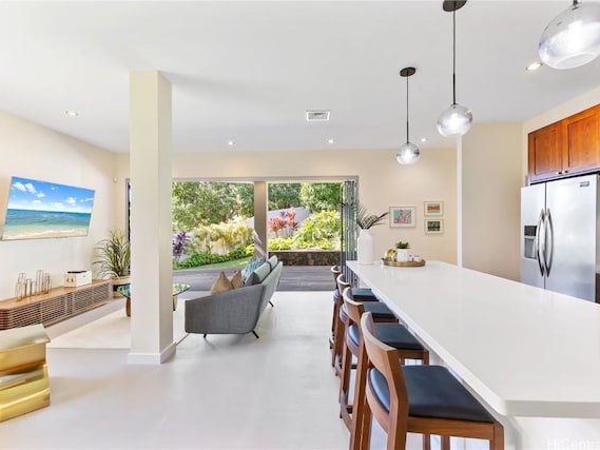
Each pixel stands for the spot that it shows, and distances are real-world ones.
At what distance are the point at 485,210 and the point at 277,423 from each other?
3.97 meters

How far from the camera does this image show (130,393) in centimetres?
235

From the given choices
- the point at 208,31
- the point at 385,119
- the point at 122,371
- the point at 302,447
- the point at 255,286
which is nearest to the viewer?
the point at 302,447

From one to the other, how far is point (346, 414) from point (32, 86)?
4243 mm

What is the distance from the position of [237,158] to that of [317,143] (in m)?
1.61

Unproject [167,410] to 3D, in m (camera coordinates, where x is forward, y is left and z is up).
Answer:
(2.13, 0.95, -1.33)

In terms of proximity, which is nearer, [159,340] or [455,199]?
[159,340]

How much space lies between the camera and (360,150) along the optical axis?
578cm

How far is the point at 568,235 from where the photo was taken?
292cm

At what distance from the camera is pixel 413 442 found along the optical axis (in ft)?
6.10

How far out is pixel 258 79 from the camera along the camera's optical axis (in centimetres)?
299

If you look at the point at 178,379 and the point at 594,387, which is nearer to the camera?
the point at 594,387

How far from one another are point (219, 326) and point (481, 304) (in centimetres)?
268

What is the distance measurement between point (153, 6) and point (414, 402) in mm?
2655

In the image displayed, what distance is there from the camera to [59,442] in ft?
5.94

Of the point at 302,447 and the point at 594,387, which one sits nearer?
the point at 594,387

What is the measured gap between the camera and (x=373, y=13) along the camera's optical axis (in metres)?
2.07

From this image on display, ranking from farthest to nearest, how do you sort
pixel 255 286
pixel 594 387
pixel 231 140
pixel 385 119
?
pixel 231 140 → pixel 385 119 → pixel 255 286 → pixel 594 387

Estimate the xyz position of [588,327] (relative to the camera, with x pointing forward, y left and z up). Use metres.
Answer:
(1.15, -1.10, -0.39)

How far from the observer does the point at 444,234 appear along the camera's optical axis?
5735 millimetres

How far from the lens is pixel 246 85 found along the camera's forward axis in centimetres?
311

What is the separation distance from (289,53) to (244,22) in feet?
1.64

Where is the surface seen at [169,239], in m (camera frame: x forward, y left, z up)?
(3.03, 1.33, -0.15)
